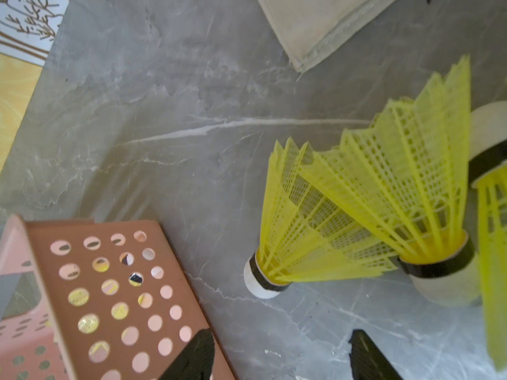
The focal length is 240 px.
What's the approach-axis offset to the pink perforated plastic storage box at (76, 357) from the fingertips? Tell me briefly. -> Roughly 0.6 cm.
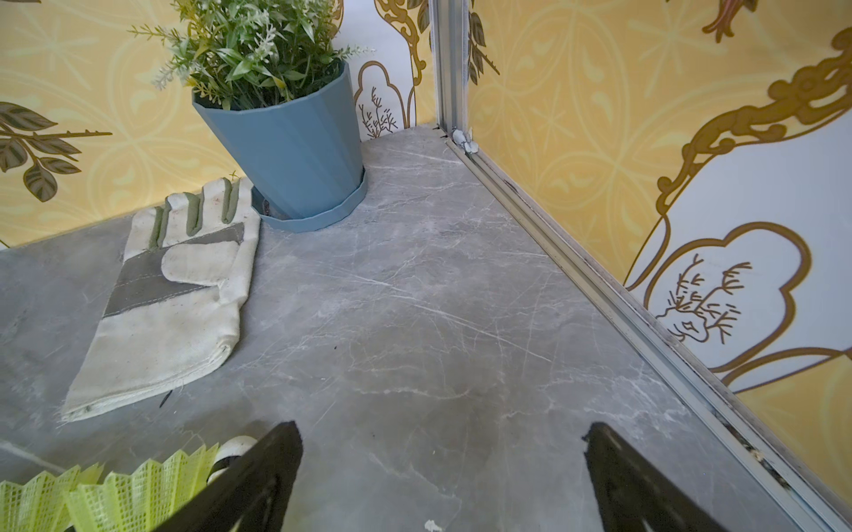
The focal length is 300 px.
What's the approach-axis offset to the neon yellow plastic shuttlecock at (134, 501) from the fingertips? Tell me briefly. -> Roughly 2.7 cm.
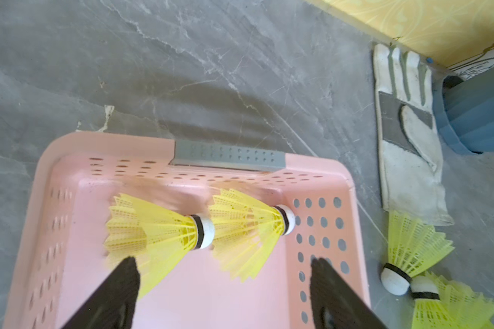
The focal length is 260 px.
What's the approach-axis offset to the pink perforated plastic storage box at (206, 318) from the fingertips? Tell me briefly. -> Roughly 5.8 cm.
